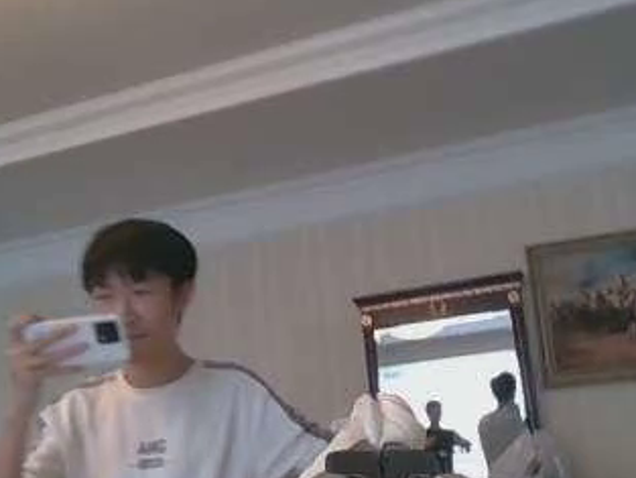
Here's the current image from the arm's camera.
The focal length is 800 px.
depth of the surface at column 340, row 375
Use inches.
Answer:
Looking through the camera, the surface at column 340, row 375 is about 140.2 in away.
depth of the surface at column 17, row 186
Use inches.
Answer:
Looking through the camera, the surface at column 17, row 186 is about 136.6 in away.
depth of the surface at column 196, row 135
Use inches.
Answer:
Looking through the camera, the surface at column 196, row 135 is about 123.0 in away.
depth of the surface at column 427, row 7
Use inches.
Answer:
Looking through the camera, the surface at column 427, row 7 is about 102.3 in away.
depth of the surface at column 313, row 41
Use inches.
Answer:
Looking through the camera, the surface at column 313, row 41 is about 107.3 in away.
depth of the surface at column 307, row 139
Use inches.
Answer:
Looking through the camera, the surface at column 307, row 139 is about 128.7 in away.
